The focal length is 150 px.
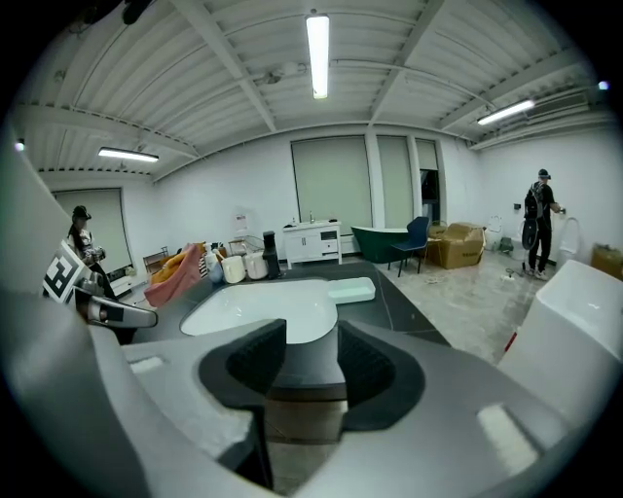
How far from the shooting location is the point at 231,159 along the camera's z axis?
2683mm

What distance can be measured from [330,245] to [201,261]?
1.967 m

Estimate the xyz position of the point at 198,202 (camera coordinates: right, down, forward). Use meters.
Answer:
(-2.686, -1.071, 2.869)

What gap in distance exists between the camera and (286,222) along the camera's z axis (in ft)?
9.713

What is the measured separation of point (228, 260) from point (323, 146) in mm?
3199

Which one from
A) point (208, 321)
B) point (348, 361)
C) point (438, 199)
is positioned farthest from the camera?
point (438, 199)

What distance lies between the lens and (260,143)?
262.5 cm

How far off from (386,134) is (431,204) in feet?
6.539

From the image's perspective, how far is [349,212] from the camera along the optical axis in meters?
3.055

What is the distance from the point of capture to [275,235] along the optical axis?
3005 mm

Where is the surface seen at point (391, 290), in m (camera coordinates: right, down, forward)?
(0.222, 0.118, 0.375)

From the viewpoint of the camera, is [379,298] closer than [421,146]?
Yes

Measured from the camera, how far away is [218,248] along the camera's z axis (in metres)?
2.839

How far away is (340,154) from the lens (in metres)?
2.796

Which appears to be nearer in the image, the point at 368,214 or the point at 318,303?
the point at 318,303

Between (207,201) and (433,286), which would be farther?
(207,201)

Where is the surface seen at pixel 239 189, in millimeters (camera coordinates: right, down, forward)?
(-1537, -1256, 2816)

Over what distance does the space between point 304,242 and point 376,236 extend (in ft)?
4.022

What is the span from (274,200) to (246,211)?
633mm

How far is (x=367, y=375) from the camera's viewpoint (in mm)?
61

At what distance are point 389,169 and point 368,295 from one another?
134.52 inches

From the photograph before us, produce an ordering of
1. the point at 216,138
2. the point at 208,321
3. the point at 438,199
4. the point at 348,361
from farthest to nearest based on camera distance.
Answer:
1. the point at 438,199
2. the point at 216,138
3. the point at 208,321
4. the point at 348,361

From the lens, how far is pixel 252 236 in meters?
2.971
